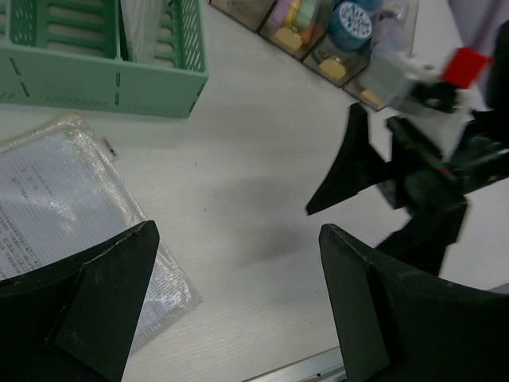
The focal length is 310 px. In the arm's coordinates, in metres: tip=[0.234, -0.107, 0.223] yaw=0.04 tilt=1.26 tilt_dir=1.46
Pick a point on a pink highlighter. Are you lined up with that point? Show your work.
Pink highlighter: at (276, 19)
Spot straight below the gripper: (160, 268)
Gap right in the image: about 0.111 m
Gap up in the image: about 0.334 m
Image right, in the arm's axes = (cos(yaw), sin(yaw)) = (cos(0.04), sin(0.04)) = (0.999, 0.040)
Image up, in the arm's axes = (-sin(yaw), cos(yaw)) = (-0.040, 0.999)
Move = gap right * image right + gap up * image up = 0.111 * (0.999, 0.040) + 0.334 * (-0.040, 0.999) = (0.098, 0.338) m
Target = tip + move = (0.234, -0.107) + (0.098, 0.338) = (0.332, 0.231) m
Length of the move = sqrt(0.098^2 + 0.338^2) = 0.352 m
Lined up (within 0.02 m)? 0.352 >= 0.02, so no
